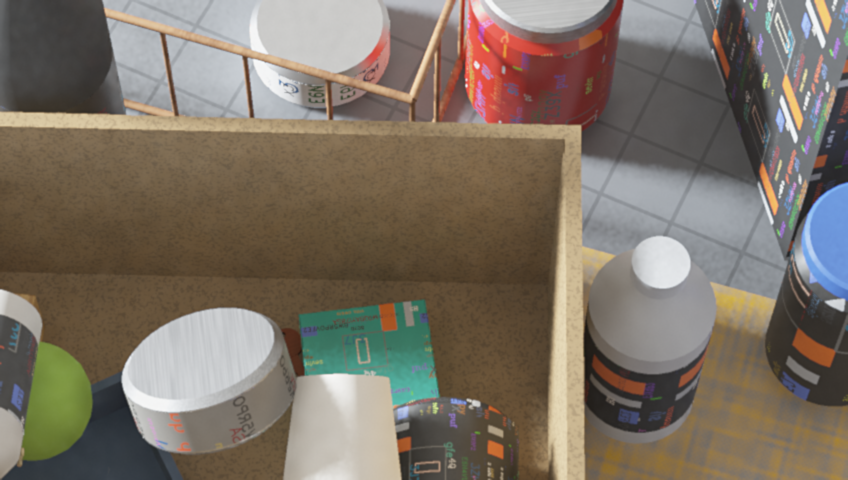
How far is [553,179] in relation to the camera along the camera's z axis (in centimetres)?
124.8

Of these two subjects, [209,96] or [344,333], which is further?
[209,96]

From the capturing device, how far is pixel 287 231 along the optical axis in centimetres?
130.7

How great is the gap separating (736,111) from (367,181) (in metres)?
0.27

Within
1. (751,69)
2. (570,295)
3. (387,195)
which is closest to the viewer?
(570,295)

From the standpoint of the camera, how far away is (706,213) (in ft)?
4.54

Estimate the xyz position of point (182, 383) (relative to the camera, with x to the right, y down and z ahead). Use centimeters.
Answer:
(-12.1, 7.2, 115.9)

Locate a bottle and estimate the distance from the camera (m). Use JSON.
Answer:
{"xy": [645, 341], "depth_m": 1.212}

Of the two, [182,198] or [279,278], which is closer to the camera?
[182,198]

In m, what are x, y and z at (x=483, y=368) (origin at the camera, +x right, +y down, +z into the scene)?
(0.034, 0.074, 1.331)

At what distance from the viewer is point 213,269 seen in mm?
1350

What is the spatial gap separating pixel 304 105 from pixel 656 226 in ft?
0.74

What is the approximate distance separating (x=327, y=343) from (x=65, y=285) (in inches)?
6.57

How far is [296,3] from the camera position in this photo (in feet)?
4.64

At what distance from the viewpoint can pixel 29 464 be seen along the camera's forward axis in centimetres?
129.8

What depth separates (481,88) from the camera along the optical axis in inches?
54.42

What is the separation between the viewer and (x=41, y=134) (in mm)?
1219

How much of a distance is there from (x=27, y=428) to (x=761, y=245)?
44.9 cm
